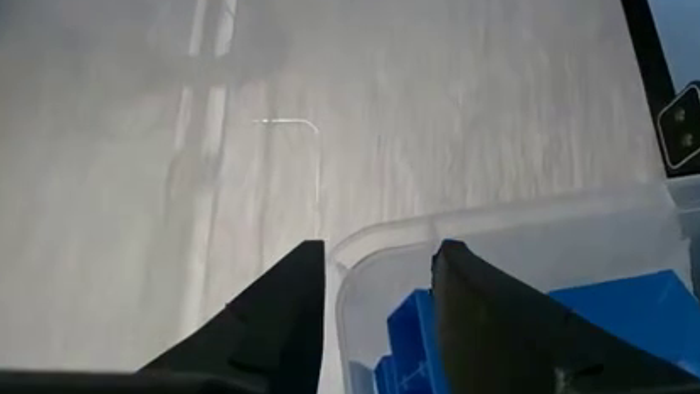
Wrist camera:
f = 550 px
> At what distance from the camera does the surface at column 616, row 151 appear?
Around 39.1 centimetres.
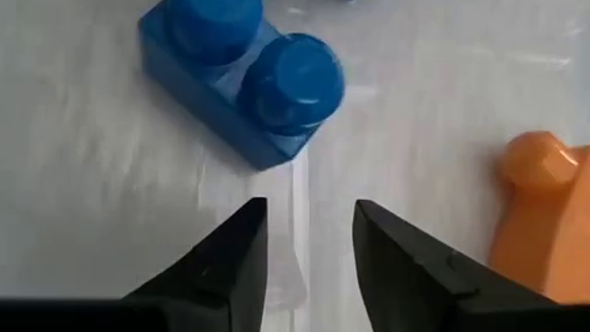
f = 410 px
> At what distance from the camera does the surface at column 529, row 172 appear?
Around 18.6 centimetres.
